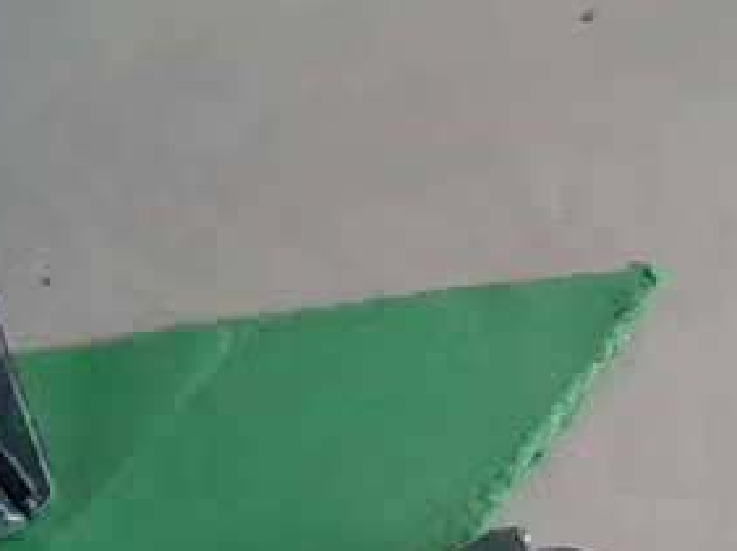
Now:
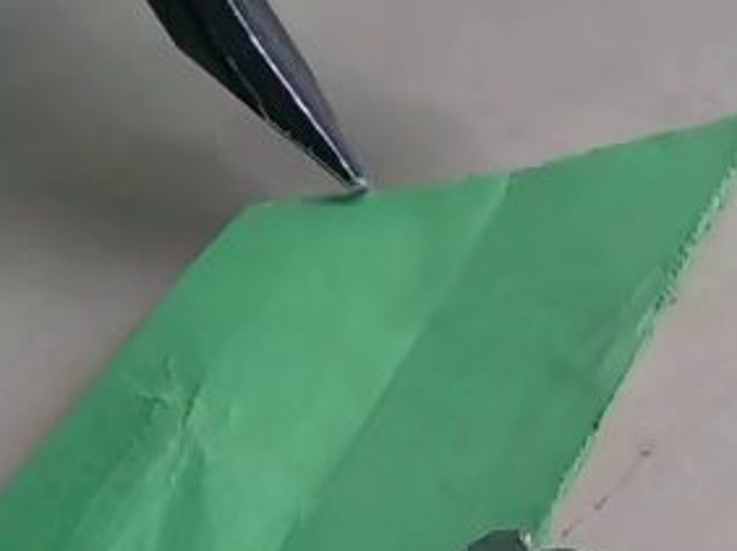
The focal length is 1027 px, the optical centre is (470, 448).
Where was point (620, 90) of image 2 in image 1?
[428, 239]
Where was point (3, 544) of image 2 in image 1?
out of view
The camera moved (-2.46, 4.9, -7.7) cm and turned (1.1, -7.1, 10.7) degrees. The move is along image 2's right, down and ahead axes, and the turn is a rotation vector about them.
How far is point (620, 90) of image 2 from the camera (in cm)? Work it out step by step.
In image 1: (428, 239)
Lens distortion: small
Corrected for the turn = (428, 239) rotated by (-1.1, 7.1, -10.7) degrees = (518, 259)
Parallax in y = 259 - 90 = 169 px
Pixels from centre = 259 - 448 = -189 px
Depth = (focal length × move down - pixels from centre × move ahead) / parallax = (1027 × 4.9 - (-189) × (-7.7)) / 169 = (5032.3 - 1455.3) / 169 = 3577 / 169 = 21.2 cm
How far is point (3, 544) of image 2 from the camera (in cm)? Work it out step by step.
In image 1: out of view, so can't triangulate
Depth ≈ 15.2 cm
